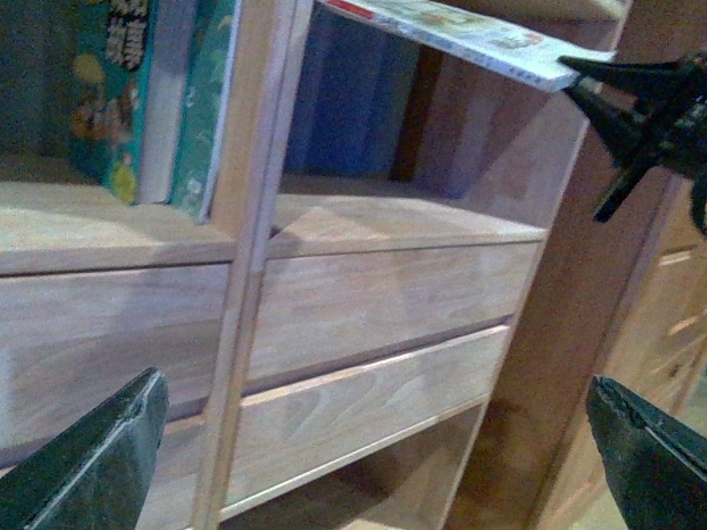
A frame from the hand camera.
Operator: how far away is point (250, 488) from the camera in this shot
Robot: Approximately 22.3 inches.
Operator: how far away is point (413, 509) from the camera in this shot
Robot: Approximately 41.7 inches.
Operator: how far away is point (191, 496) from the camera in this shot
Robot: Approximately 19.7 inches.
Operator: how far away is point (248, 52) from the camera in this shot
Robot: Approximately 15.9 inches.
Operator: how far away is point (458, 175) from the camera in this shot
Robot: Approximately 37.7 inches.
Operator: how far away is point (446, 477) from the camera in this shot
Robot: Approximately 39.4 inches.
